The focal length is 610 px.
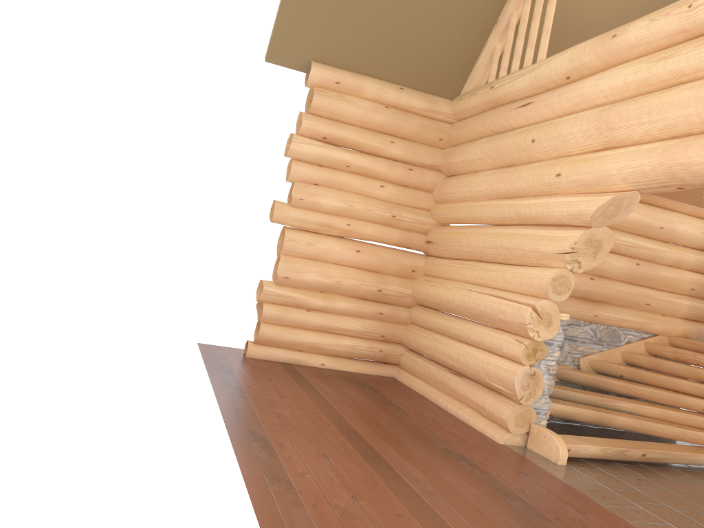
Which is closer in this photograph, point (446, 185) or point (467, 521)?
point (467, 521)

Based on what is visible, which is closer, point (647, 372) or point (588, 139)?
point (588, 139)

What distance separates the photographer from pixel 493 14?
8.64 metres

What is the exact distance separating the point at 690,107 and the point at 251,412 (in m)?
4.74

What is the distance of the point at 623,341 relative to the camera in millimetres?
8626

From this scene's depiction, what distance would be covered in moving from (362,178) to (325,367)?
2881mm

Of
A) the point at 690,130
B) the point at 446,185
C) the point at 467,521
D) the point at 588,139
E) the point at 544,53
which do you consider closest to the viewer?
the point at 467,521

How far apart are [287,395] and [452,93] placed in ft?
17.5

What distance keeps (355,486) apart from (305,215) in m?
5.02

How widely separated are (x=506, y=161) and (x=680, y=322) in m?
3.59

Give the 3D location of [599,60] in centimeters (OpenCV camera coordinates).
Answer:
(257, -211, 632)

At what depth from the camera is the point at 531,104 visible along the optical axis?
24.1 ft

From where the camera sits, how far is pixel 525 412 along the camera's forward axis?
661 centimetres

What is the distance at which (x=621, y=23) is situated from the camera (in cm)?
896

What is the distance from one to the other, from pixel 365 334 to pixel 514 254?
2.96 metres

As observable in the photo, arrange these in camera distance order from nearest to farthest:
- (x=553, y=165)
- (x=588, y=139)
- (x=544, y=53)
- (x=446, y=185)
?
(x=588, y=139) → (x=553, y=165) → (x=544, y=53) → (x=446, y=185)

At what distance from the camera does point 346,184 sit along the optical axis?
9.04 meters

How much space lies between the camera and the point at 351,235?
921 centimetres

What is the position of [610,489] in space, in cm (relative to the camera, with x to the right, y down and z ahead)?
(240, 209, 565)

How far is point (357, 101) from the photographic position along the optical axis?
29.4 feet

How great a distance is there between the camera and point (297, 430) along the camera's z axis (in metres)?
5.64

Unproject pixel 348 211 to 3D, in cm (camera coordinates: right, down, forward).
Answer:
(-5, -78, 906)

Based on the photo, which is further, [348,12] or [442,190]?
[442,190]
